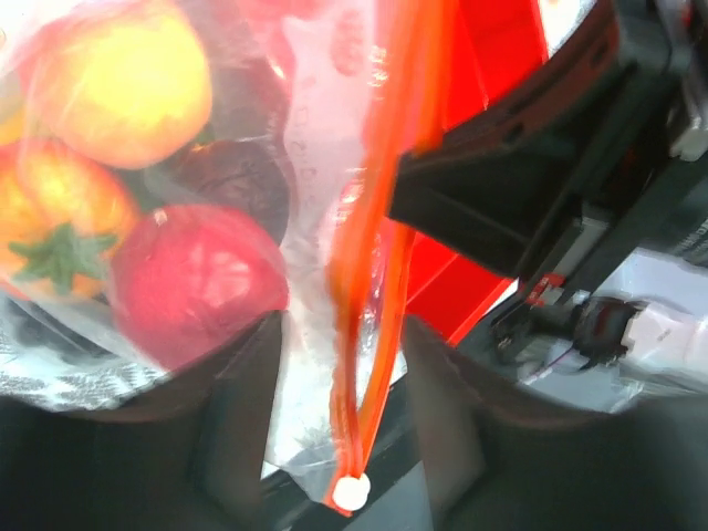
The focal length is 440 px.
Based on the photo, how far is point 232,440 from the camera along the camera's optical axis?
8.5cm

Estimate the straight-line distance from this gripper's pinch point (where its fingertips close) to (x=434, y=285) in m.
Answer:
0.321

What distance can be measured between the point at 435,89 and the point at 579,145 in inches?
2.54

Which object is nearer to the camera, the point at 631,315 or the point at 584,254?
the point at 584,254

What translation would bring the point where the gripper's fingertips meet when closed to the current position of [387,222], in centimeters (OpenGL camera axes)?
(2.0, 3.9, -4.6)

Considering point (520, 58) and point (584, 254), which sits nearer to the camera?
point (584, 254)

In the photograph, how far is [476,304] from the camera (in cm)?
42.5

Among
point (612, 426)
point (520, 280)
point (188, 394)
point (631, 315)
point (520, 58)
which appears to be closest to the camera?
point (612, 426)

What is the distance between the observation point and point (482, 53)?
453 millimetres

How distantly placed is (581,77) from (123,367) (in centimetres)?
32.7

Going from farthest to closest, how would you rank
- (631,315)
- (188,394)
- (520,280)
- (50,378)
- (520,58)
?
(631,315)
(520,58)
(50,378)
(520,280)
(188,394)

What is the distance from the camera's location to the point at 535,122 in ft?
0.460

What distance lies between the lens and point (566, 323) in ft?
1.834

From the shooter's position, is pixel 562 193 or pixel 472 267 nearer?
pixel 562 193

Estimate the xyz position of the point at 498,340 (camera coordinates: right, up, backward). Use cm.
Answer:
(20.3, -9.4, -57.5)

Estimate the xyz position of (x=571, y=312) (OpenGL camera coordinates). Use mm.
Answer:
(293, -56, -559)

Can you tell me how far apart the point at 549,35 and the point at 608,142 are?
1.684 ft

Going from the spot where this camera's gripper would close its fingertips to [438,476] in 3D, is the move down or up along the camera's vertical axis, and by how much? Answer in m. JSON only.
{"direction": "down", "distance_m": 0.025}

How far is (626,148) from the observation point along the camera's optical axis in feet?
0.418

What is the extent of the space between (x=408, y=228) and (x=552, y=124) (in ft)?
0.264

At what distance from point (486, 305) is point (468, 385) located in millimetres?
365

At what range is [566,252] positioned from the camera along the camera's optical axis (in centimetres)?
15.1

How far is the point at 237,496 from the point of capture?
89 millimetres

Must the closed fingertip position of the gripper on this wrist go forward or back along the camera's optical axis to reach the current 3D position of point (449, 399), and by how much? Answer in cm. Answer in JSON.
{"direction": "back", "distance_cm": 6.9}

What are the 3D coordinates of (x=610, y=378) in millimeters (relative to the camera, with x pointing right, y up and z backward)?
(503, -208, -816)

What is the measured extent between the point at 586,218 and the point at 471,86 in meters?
0.378

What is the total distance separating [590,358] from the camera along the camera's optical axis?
0.525 meters
